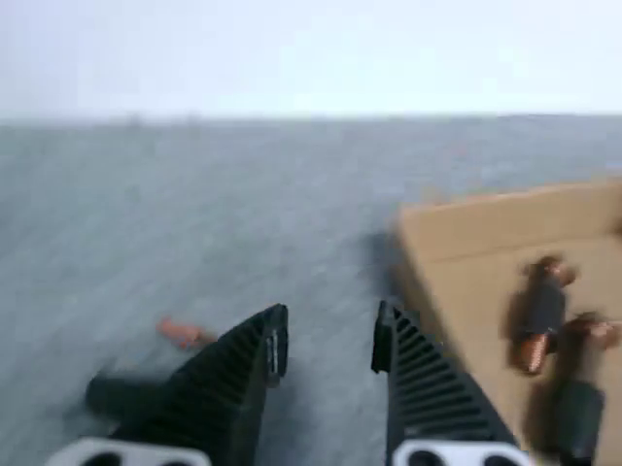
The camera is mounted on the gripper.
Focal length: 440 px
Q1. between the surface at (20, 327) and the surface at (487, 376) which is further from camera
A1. The surface at (20, 327)

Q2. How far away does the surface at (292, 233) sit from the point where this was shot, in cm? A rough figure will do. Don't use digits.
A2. Twenty-nine centimetres

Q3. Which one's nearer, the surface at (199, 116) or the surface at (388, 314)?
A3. The surface at (388, 314)

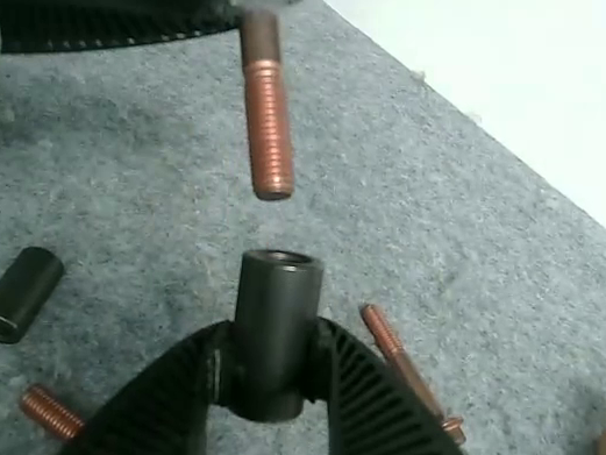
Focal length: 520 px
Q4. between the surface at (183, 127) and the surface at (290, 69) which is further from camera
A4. The surface at (290, 69)

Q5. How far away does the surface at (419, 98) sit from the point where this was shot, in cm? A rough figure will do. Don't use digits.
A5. Forty-five centimetres

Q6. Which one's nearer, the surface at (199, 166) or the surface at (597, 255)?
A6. The surface at (199, 166)

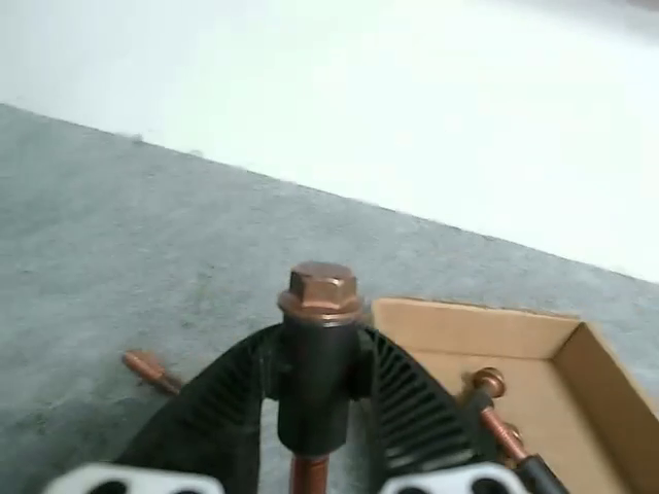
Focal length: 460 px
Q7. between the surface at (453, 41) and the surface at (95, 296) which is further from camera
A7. The surface at (453, 41)

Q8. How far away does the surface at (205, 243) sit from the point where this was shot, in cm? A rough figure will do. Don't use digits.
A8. Thirty-five centimetres

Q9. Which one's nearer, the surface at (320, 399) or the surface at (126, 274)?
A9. The surface at (320, 399)

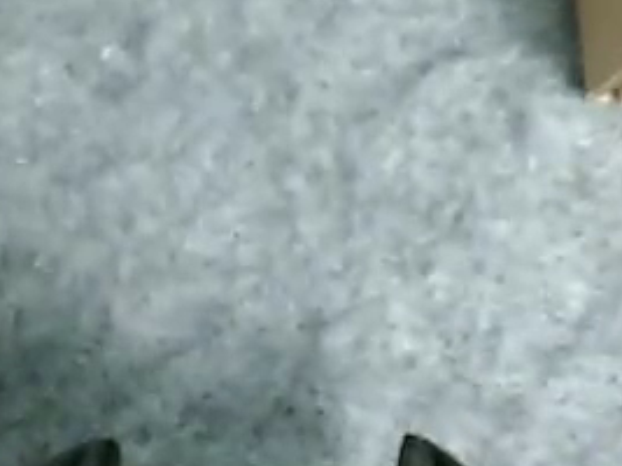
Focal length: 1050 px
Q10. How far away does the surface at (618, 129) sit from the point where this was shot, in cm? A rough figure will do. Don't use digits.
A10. Fifteen centimetres

